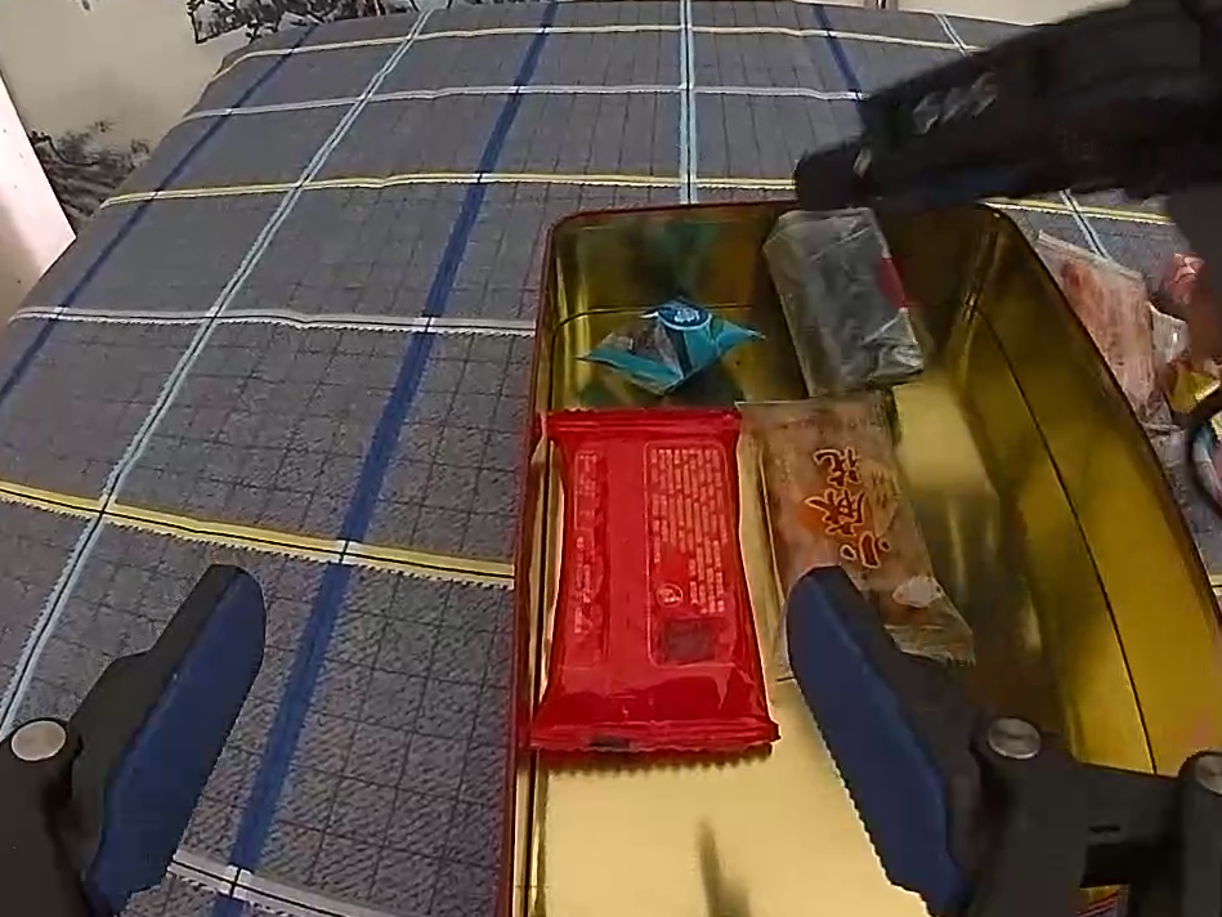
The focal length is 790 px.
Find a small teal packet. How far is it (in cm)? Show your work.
Position in the image: (668, 341)
Edge pixels: (651, 311), (693, 382)
Apparent span = √((693 − 651)² + (382 − 311)²) = 82 px
Actual span ≈ 2.9 cm
Depth = focal length × actual span / apparent span = 790 × 2.9 / 82 = 27.9 cm
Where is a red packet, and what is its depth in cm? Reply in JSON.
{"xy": [649, 586], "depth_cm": 20.7}
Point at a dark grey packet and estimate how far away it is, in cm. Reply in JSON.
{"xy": [849, 309], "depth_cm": 24.6}
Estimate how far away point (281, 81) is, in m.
0.55
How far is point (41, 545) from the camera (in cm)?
25.7
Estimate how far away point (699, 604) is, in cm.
20.1
